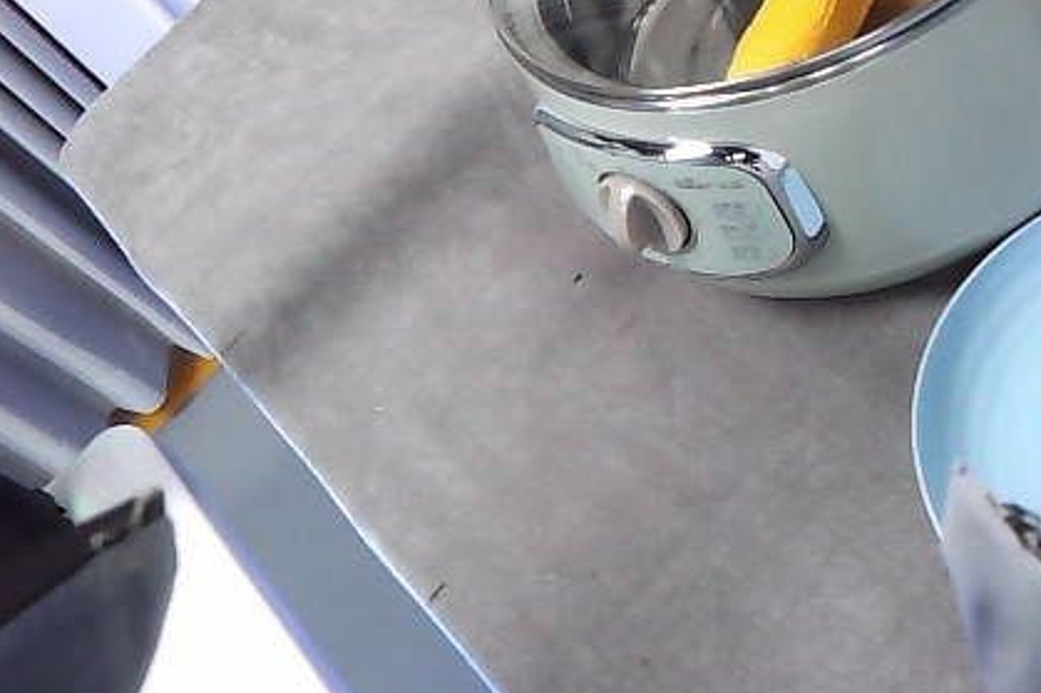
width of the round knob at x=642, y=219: 38 mm
